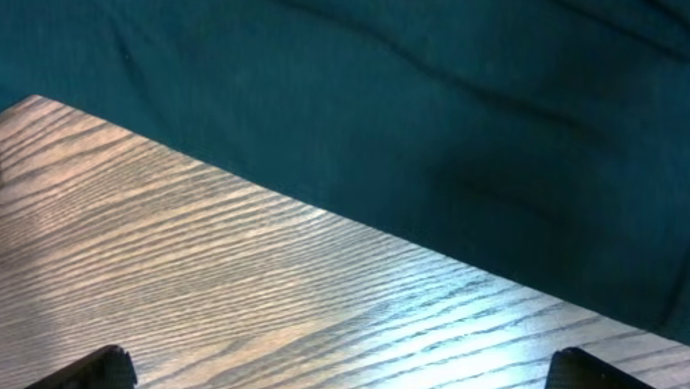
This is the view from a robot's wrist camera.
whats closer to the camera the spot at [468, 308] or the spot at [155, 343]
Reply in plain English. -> The spot at [468, 308] is the nearer one.
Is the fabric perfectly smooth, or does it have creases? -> The fabric is spread out with some creases in it.
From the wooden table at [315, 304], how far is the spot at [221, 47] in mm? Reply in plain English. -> I'd say 125 mm.
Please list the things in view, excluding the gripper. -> A dark teal cloth and a wooden surface.
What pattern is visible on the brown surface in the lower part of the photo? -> The surface displays a streaked wood grain with darker lines running across it.
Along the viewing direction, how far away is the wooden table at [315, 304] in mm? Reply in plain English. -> It's about 215 mm away.
